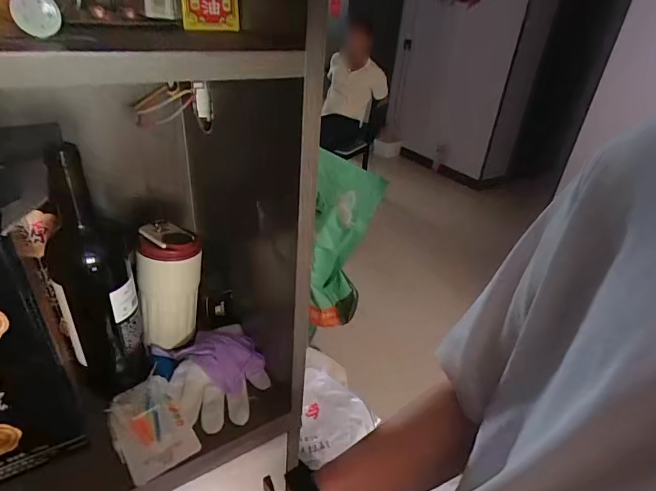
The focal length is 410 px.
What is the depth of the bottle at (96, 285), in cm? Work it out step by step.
Edge pixels: (50, 146), (126, 389)
True span ≈ 27.8 cm
Span in the image = √((126 − 50)² + (389 − 146)²) = 255 px
Distance from the camera = focal length × true span / span in the image = 410 × 27.8 / 255 = 44.7 cm
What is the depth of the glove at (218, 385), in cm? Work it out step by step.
Edge pixels: (171, 394), (265, 363)
True span ≈ 12.5 cm
Span in the image = √((265 − 171)² + (394 − 363)²) = 99 px
Distance from the camera = focal length × true span / span in the image = 410 × 12.5 / 99 = 51.8 cm
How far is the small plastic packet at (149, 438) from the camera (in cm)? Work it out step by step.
Edge pixels: (128, 389), (171, 468)
True span ≈ 10.0 cm
Span in the image = √((171 − 128)² + (468 − 389)²) = 90 px
Distance from the camera = focal length × true span / span in the image = 410 × 10.0 / 90 = 45.6 cm
